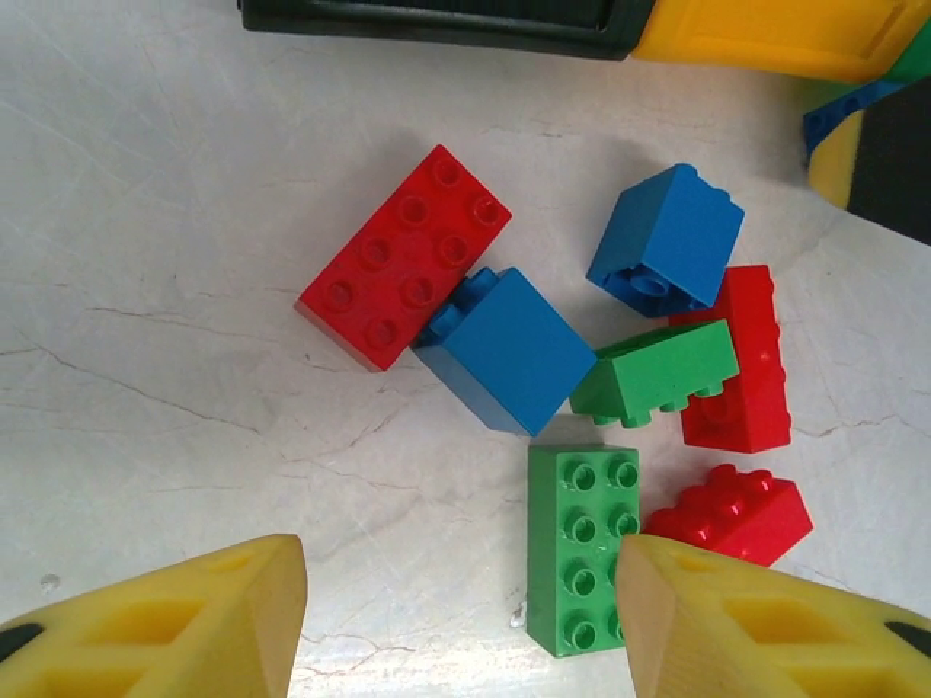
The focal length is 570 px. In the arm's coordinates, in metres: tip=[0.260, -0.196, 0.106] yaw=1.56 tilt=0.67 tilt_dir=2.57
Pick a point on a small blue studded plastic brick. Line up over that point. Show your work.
Small blue studded plastic brick: at (822, 119)
Spot straight below the gripper: (347, 495)
Error right in the image ≈ 0.196 m
Error up in the image ≈ 0.146 m
Image right, in the arm's axes = (cos(yaw), sin(yaw)) = (cos(1.56), sin(1.56)) = (0.011, 1.000)
Image up, in the arm's axes = (-sin(yaw), cos(yaw)) = (-1.000, 0.011)
Move = error right · image right + error up · image up = 0.196 · (0.011, 1.000) + 0.146 · (-1.000, 0.011) = (-0.144, 0.198) m
Target = tip + move = (0.260, -0.196) + (-0.144, 0.198) = (0.116, 0.002) m
Distance to move = √((-0.144)² + 0.198²) = 0.245 m
Lined up before the move (within 0.02 m)? 0.245 ≥ 0.02, so no
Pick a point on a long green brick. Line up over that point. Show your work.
Long green brick: at (584, 487)
Spot straight below the gripper: (347, 495)
Error right in the image ≈ 0.069 m
Error up in the image ≈ 0.001 m
Image right, in the arm's axes = (cos(yaw), sin(yaw)) = (cos(1.56), sin(1.56)) = (0.011, 1.000)
Image up, in the arm's axes = (-sin(yaw), cos(yaw)) = (-1.000, 0.011)
Move = error right · image right + error up · image up = 0.069 · (0.011, 1.000) + 0.001 · (-1.000, 0.011) = (0.000, 0.069) m
Target = tip + move = (0.260, -0.196) + (0.000, 0.069) = (0.260, -0.127) m
Distance to move = √(0.000² + 0.069²) = 0.069 m
Lined up before the move (within 0.02 m)? 0.069 ≥ 0.02, so no
